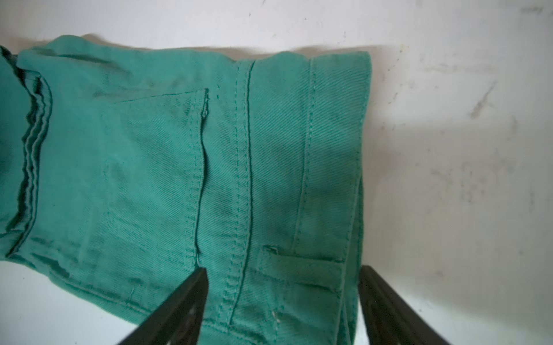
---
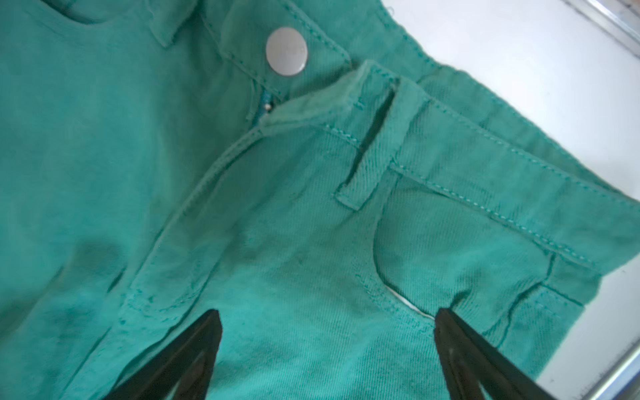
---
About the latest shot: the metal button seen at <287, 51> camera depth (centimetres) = 9.9
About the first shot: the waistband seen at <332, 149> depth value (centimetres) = 11.8
